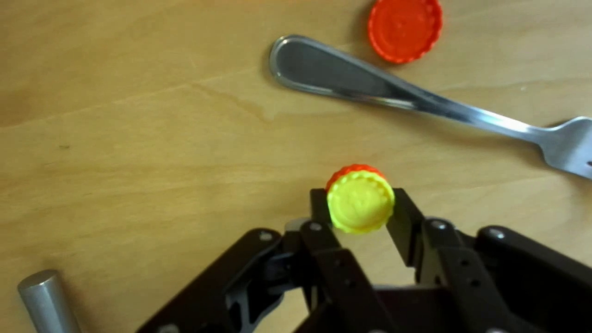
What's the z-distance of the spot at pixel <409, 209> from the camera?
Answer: 14.3 cm
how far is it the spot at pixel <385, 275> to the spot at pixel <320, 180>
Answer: 7.7 cm
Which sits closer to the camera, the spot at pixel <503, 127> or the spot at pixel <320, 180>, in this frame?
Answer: the spot at pixel <503, 127>
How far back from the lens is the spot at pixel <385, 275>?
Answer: 21.0 cm
